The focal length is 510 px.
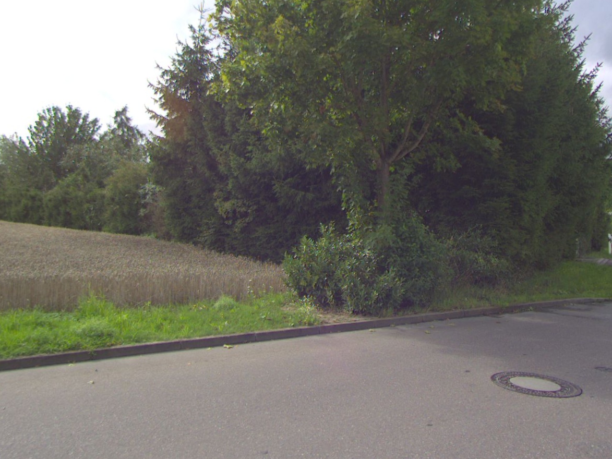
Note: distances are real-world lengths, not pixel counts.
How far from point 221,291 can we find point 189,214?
1107 cm

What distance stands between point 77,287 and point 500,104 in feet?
26.0

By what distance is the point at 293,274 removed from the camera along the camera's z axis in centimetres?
877

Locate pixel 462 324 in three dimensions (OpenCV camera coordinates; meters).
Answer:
(2.29, 1.35, 7.81)

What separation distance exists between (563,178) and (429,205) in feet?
14.7

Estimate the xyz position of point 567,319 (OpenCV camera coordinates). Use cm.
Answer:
(414, 138, 855)

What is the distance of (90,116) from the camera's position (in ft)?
144

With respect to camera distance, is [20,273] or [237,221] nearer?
[20,273]

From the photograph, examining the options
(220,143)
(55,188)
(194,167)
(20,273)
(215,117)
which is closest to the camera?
(20,273)

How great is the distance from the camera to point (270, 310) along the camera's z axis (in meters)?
7.66

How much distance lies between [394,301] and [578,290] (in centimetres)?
523

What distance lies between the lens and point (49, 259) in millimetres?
9816

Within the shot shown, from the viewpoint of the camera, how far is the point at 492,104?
9.79 meters

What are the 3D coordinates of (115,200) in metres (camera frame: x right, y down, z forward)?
(-9.36, -1.39, 24.55)

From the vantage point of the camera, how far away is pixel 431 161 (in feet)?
34.4

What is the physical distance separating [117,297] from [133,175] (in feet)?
63.1

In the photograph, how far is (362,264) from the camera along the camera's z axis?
853 cm

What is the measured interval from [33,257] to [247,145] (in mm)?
7413

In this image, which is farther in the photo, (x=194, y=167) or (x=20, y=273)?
(x=194, y=167)

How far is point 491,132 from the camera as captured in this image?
11.5 metres

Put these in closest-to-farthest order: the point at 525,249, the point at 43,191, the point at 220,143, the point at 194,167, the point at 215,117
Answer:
the point at 525,249
the point at 220,143
the point at 215,117
the point at 194,167
the point at 43,191

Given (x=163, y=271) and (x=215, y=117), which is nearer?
(x=163, y=271)

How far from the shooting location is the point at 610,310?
9.49 metres
